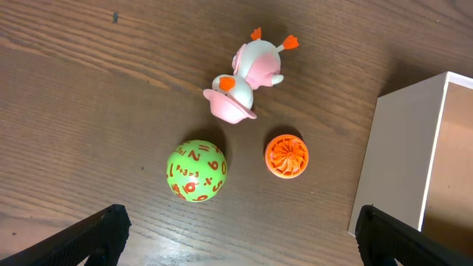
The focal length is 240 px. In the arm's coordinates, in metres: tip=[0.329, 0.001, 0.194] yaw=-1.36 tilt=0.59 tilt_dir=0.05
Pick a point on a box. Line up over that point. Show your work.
Box: pixel (416, 184)
Going straight down, the gripper lands at: (221, 185)
Gap right in the image ≈ 0.177 m
Gap up in the image ≈ 0.005 m
Image right, in the arm's axes = (cos(yaw), sin(yaw)) = (cos(-1.36), sin(-1.36)) = (0.209, -0.978)
Image up, in the arm's axes = (-sin(yaw), cos(yaw)) = (0.978, 0.209)
Move = gap right × image right + gap up × image up = 0.177 × (0.209, -0.978) + 0.005 × (0.978, 0.209) = (0.042, -0.172) m
New position = tip + move = (0.329, 0.001) + (0.042, -0.172) = (0.371, -0.171) m
Distance to move = √(0.042² + (-0.172)²) = 0.177 m
Lined up to begin with (within 0.02 m)? 0.177 ≥ 0.02, so no
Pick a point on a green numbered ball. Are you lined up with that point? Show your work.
Green numbered ball: pixel (196, 171)
Going straight down, the gripper lands at: (221, 185)
Gap right in the image ≈ -0.025 m
Gap up in the image ≈ 0.015 m
Image right, in the arm's axes = (cos(yaw), sin(yaw)) = (cos(-1.36), sin(-1.36)) = (0.209, -0.978)
Image up, in the arm's axes = (-sin(yaw), cos(yaw)) = (0.978, 0.209)
Move = gap right × image right + gap up × image up = -0.025 × (0.209, -0.978) + 0.015 × (0.978, 0.209) = (0.009, 0.028) m
New position = tip + move = (0.329, 0.001) + (0.009, 0.028) = (0.338, 0.029) m
Distance to move = √(0.009² + 0.028²) = 0.029 m
Lined up (within 0.02 m)? 0.029 ≥ 0.02, so no
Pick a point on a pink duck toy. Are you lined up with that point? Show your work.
Pink duck toy: pixel (256, 59)
Going straight down, the gripper lands at: (221, 185)
Gap right in the image ≈ 0.037 m
Gap up in the image ≈ 0.137 m
Image right, in the arm's axes = (cos(yaw), sin(yaw)) = (cos(-1.36), sin(-1.36)) = (0.209, -0.978)
Image up, in the arm's axes = (-sin(yaw), cos(yaw)) = (0.978, 0.209)
Move = gap right × image right + gap up × image up = 0.037 × (0.209, -0.978) + 0.137 × (0.978, 0.209) = (0.142, -0.008) m
New position = tip + move = (0.329, 0.001) + (0.142, -0.008) = (0.471, -0.007) m
Distance to move = √(0.142² + (-0.008)²) = 0.142 m
Lined up (within 0.02 m)? 0.142 ≥ 0.02, so no
